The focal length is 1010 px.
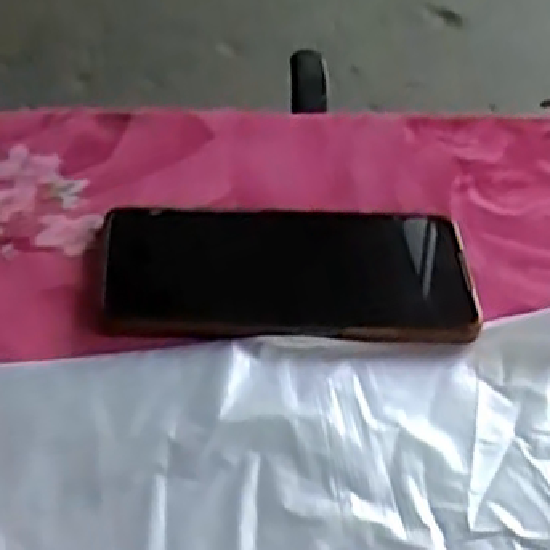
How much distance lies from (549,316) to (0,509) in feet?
0.778

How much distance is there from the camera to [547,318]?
434 millimetres

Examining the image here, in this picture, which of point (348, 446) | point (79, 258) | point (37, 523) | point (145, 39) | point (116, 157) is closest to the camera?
point (37, 523)

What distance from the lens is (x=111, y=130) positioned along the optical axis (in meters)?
0.509

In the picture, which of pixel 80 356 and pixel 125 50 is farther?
pixel 125 50

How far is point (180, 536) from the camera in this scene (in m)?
0.355

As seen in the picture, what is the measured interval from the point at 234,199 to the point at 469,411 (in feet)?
0.521

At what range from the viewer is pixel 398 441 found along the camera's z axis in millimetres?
390

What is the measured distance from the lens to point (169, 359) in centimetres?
41.0

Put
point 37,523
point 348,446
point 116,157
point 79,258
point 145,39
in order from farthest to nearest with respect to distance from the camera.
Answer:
1. point 145,39
2. point 116,157
3. point 79,258
4. point 348,446
5. point 37,523

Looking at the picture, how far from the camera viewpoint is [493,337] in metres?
0.431

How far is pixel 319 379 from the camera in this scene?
1.338 ft

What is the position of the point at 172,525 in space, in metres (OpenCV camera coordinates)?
(-0.037, 0.090, 0.358)

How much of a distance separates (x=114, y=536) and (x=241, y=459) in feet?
0.183

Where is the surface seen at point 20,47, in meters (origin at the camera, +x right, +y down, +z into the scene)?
(-0.388, -0.346, 1.542)

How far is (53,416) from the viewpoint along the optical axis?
1.251 ft

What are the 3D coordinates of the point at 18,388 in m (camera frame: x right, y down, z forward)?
(-0.100, 0.044, 0.389)

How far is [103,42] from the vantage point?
1547mm

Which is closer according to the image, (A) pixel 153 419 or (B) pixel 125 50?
(A) pixel 153 419

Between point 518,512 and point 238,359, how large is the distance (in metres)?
0.122

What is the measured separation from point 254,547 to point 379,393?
8.7 centimetres

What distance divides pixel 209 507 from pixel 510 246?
19.9 cm
